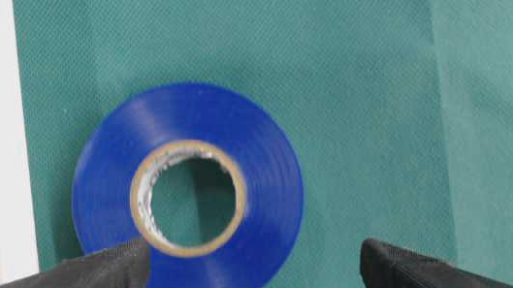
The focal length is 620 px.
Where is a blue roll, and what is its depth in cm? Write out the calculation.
Position in the image: (175, 123)
Edge pixels: (108, 117), (272, 276)
Size in pixels = sqrt((272 - 108)**2 + (276 - 117)**2) = 228 px
Real size ~ 7.1 cm
Distance from the camera = focal length * real size / size in pixels = 620 * 7.1 / 228 = 19.3 cm
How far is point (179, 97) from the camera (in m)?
0.19
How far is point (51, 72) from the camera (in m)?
0.21
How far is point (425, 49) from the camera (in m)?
0.21
